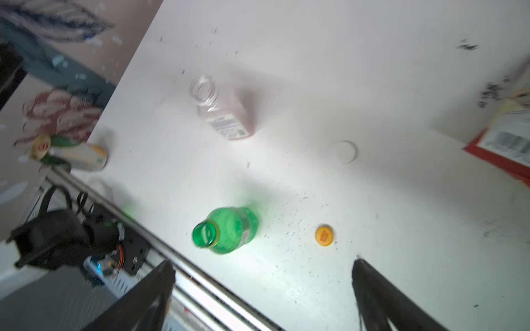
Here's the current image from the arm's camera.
Q1. Sweeping right in the camera image, does the gripper travel toward or away from the small orange-yellow round screw cap at pixel column 324, row 233?
[a] away from
[b] toward
A1. [b]

Q2. If a cloth were dragged sideways across the view toward the left, which would be the final one it met, the small orange-yellow round screw cap at pixel column 324, row 233 or the green bottle at pixel column 229, row 228?
[a] the green bottle
[b] the small orange-yellow round screw cap
A2. [a]

